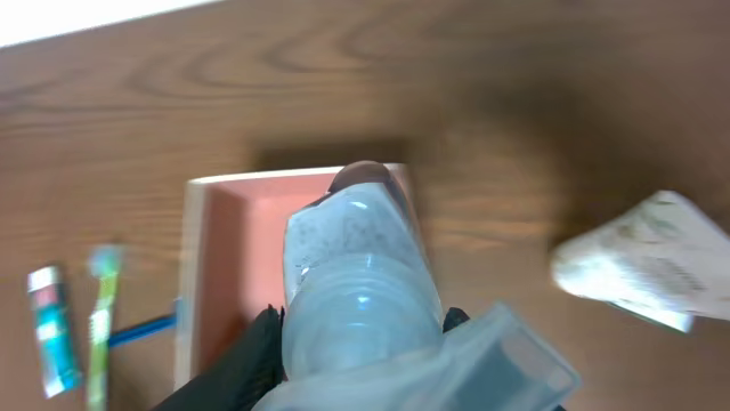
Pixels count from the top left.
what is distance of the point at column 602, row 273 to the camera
about 23.3 centimetres
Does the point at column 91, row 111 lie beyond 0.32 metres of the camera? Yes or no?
yes
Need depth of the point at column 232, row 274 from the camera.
about 37.6 centimetres
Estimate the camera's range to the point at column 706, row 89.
about 34.4 centimetres
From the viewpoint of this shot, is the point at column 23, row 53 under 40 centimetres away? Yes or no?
no
